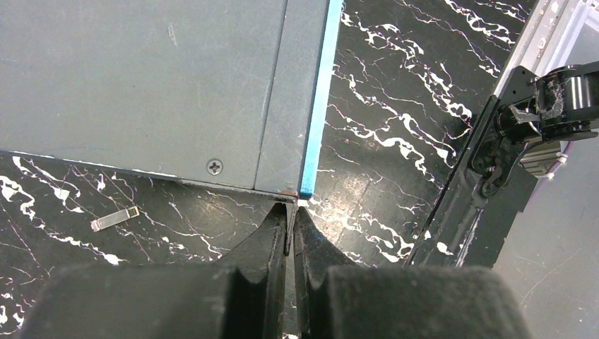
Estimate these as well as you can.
The surface at x=88, y=255 and the surface at x=77, y=287: which one is nearer to the camera? Answer: For the surface at x=88, y=255 versus the surface at x=77, y=287, closer to the camera is the surface at x=77, y=287.
The surface at x=413, y=221 and the surface at x=126, y=149: which one is nearer to the camera? Answer: For the surface at x=413, y=221 versus the surface at x=126, y=149, closer to the camera is the surface at x=126, y=149.
Could you estimate how far the surface at x=41, y=169 is from the camera? Answer: The estimated depth of the surface at x=41, y=169 from the camera is 38.7 cm.
Please give distance of the surface at x=547, y=99 from the surface at x=126, y=149. Answer: The straight-line distance between the surface at x=547, y=99 and the surface at x=126, y=149 is 47.7 cm.
How far into the scene is the surface at x=547, y=99, counting from the camera? Answer: The camera sees the surface at x=547, y=99 at a depth of 38.2 cm.
Range to the surface at x=390, y=117? Answer: The camera depth at the surface at x=390, y=117 is 46.2 cm.
